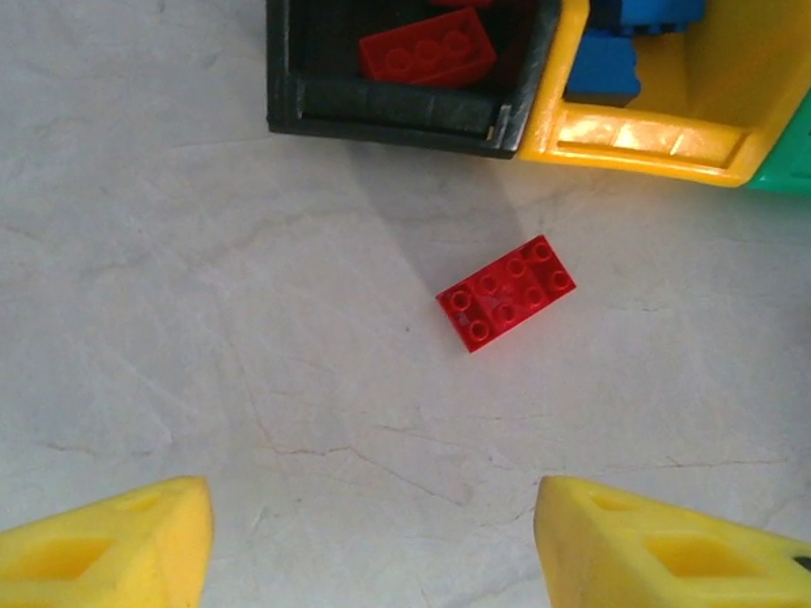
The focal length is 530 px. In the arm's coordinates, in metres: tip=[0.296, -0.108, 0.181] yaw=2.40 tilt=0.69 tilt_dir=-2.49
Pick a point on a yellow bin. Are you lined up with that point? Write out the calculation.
Yellow bin: at (725, 83)
Going straight down, the gripper lands at: (323, 457)
Error right in the picture ~ 0.205 m
Error up in the picture ~ 0.186 m
Picture right, in the arm's axes = (cos(yaw), sin(yaw)) = (cos(2.40), sin(2.40)) = (-0.737, 0.675)
Picture up, in the arm's axes = (-sin(yaw), cos(yaw)) = (-0.675, -0.737)
Move = error right * picture right + error up * picture up = 0.205 * (-0.737, 0.675) + 0.186 * (-0.675, -0.737) = (-0.277, 0.001) m
Goal = tip + move = (0.296, -0.108) + (-0.277, 0.001) = (0.019, -0.107) m
Length of the move = sqrt((-0.277)**2 + 0.001**2) = 0.277 m
Lined up (within 0.02 m)? 0.277 >= 0.02, so no
